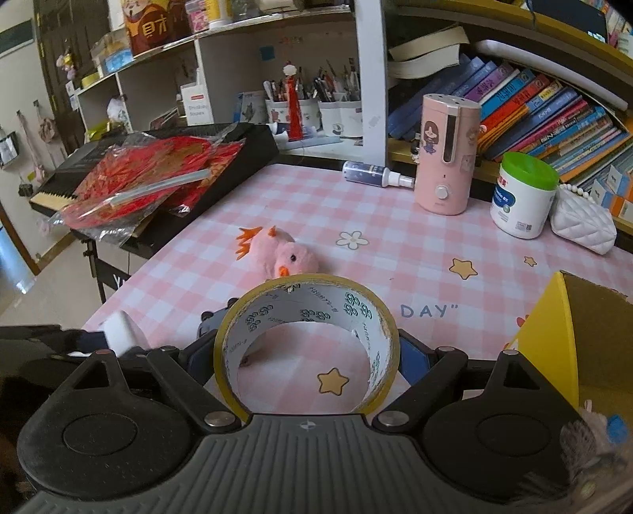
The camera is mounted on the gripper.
**Would the pink humidifier at (447, 154) be farther from the viewpoint than the spot at pixel (121, 376)? Write 1 for yes and 0 for no.**
1

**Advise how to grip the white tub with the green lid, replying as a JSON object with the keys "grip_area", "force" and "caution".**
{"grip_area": "the sides of the white body, below the lid", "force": "moderate", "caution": "keep it upright and avoid lifting by the lid, which may come off"}

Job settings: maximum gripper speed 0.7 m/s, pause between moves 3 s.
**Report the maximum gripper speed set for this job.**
The maximum gripper speed is set to 0.7 m/s.

**Say the depth of the spot at pixel (179, 297). Give it in cm.**
31.9 cm

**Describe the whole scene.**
A gripper holds a roll of tape over a desk with a pink and white checked covering. A pink plush toy, a pink cylindrical item, a tub and a small white quilted bag sit on the desk. Behind them are shelves of books and pens, with a keyboard instrument on a stand to the left.

**For this image, is the camera closer to the pink plush chick at (283, 253) or not, when compared with the table at (395, 206)? Write 1 for yes and 0 for no.**
1

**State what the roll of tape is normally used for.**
It is normally used to stick things together or seal packages such as boxes.

